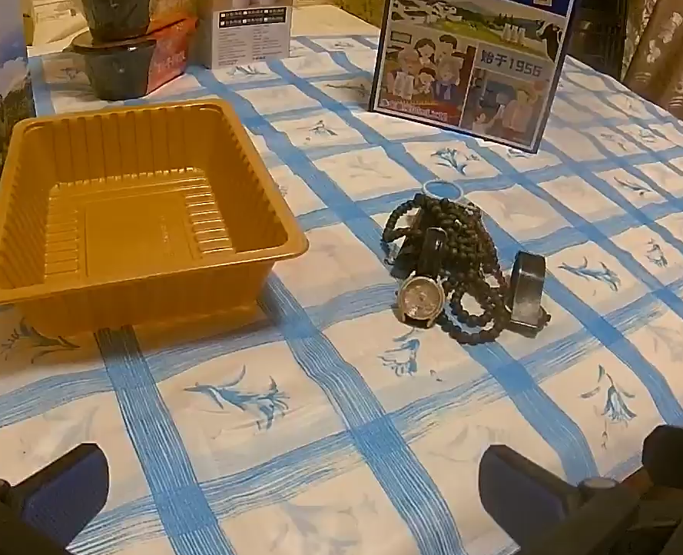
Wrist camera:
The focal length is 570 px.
the empty gold tray seen at (x=133, y=223) z distance from camera (m): 0.470
distance between the empty gold tray seen at (x=133, y=223) and the spot at (x=363, y=233) (m): 0.201
sensor-to-spot at (x=455, y=347) distance (m): 0.412
